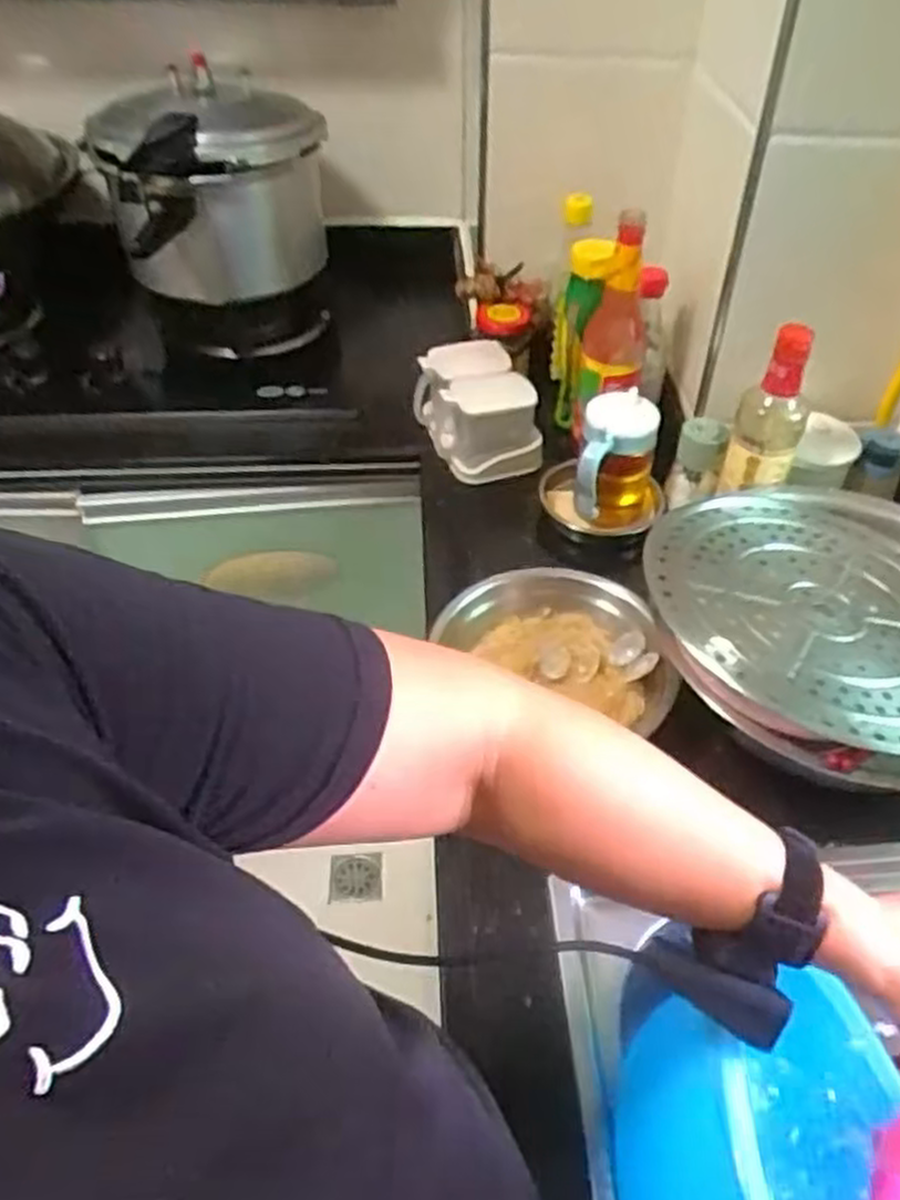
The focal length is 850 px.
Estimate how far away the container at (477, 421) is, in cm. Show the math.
Endpoints: (477, 339), (477, 485)
Actual span ≈ 17.7 cm
Span in the image = 485 − 339 = 146 px
Depth = focal length × actual span ÷ span in the image = 850 × 17.7 ÷ 146 = 103.0 cm
